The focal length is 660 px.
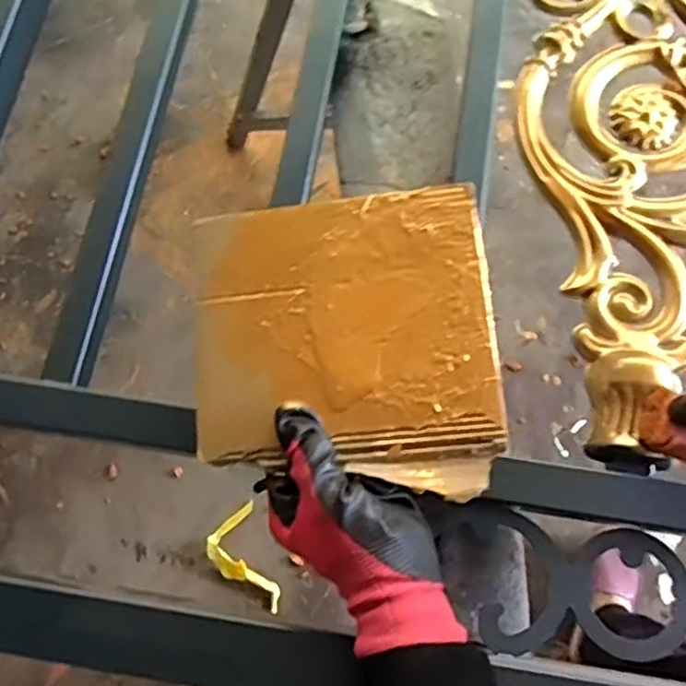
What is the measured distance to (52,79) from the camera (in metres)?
1.347

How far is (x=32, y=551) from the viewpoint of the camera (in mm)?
1103

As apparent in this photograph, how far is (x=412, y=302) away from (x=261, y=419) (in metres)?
0.114

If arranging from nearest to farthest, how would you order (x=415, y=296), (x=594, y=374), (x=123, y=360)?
1. (x=415, y=296)
2. (x=594, y=374)
3. (x=123, y=360)

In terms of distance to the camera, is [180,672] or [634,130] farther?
[634,130]

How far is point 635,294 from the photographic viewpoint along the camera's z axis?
18.62 inches

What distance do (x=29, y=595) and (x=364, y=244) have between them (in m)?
0.284

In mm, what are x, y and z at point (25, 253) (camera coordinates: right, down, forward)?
(-590, -167, 1233)

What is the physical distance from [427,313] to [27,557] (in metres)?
0.991

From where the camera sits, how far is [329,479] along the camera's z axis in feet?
1.189

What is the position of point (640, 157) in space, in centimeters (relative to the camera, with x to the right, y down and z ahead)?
(22.5, -14.1, 50.2)

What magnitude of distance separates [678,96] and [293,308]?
0.354 metres

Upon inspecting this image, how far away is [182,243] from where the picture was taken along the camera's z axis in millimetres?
1277

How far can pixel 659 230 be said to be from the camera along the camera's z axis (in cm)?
48.3

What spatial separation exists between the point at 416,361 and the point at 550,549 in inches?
6.10

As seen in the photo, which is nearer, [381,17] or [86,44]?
[381,17]

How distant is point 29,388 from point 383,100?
1.132 ft

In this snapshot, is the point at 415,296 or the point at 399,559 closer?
the point at 399,559

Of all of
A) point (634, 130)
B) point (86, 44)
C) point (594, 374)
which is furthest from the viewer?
point (86, 44)

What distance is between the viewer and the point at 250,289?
0.411 metres

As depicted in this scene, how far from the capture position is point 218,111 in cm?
130.6

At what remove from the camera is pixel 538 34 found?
21.18 inches

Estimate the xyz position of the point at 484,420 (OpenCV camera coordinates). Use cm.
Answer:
(8.0, 4.4, 37.6)
